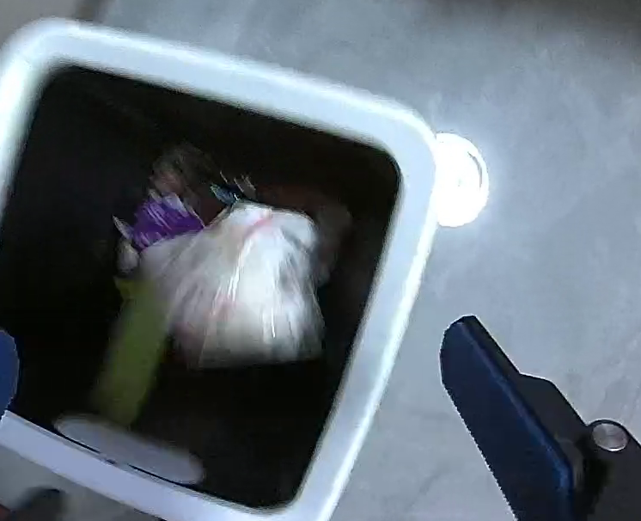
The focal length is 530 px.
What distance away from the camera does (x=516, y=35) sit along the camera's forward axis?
490 mm

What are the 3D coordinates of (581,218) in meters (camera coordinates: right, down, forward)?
(0.278, -0.034, 0.508)

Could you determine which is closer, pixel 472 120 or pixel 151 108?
pixel 151 108

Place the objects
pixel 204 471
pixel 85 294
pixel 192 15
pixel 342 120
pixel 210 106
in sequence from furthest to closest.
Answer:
pixel 192 15 → pixel 85 294 → pixel 204 471 → pixel 210 106 → pixel 342 120

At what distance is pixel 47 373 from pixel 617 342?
1.813 ft

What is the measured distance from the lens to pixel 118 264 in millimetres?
424

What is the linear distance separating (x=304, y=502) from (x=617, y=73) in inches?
20.92

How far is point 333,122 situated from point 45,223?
175mm

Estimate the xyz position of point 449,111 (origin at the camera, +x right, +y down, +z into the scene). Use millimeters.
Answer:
(131, -142, 497)

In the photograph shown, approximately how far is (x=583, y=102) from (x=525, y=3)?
0.122m

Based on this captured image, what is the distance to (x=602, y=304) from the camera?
51.7 cm

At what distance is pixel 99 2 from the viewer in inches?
18.10

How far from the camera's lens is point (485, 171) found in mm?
502

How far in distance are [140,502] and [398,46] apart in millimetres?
453

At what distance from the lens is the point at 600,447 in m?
0.077

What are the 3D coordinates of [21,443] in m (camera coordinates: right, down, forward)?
(-0.140, 0.095, 0.217)

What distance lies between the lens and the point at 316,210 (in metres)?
0.440

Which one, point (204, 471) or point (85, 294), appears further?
point (85, 294)

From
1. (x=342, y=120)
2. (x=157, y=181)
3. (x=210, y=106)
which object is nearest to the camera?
(x=342, y=120)

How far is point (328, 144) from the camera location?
0.240 meters

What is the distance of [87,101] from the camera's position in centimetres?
26.6

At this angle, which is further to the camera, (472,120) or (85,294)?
(472,120)

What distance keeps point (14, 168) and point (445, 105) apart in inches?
15.94
